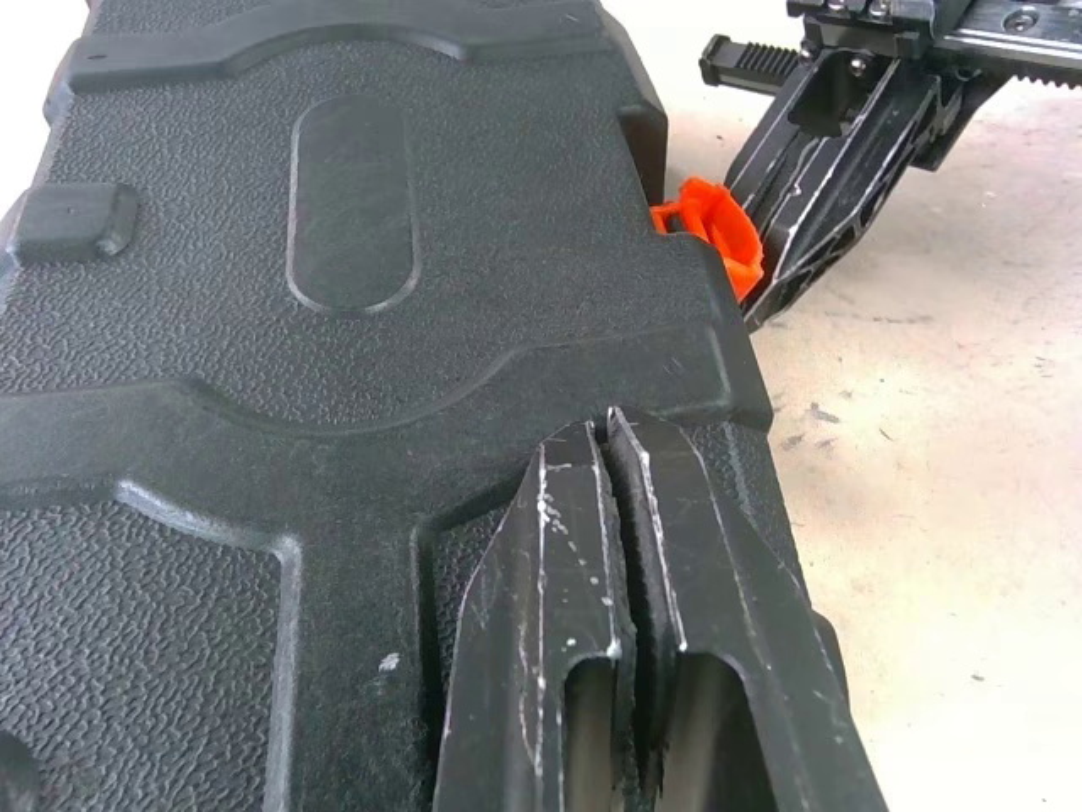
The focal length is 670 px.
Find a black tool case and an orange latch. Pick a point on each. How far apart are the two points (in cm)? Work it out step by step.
Black tool case: pixel (332, 254), depth ≈ 12.4 cm
Orange latch: pixel (707, 212), depth ≈ 15.3 cm
Offset in the image plane ≈ 7.9 cm
Depth offset = 15.3 - 12.4 = 2.9 cm
Total distance = √(offset in the image plane² + depth offset²) = √(7.9² + 2.9²) = 8.4 cm
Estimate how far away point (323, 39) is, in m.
0.162
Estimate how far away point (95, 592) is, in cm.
8.5
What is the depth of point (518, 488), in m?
0.091
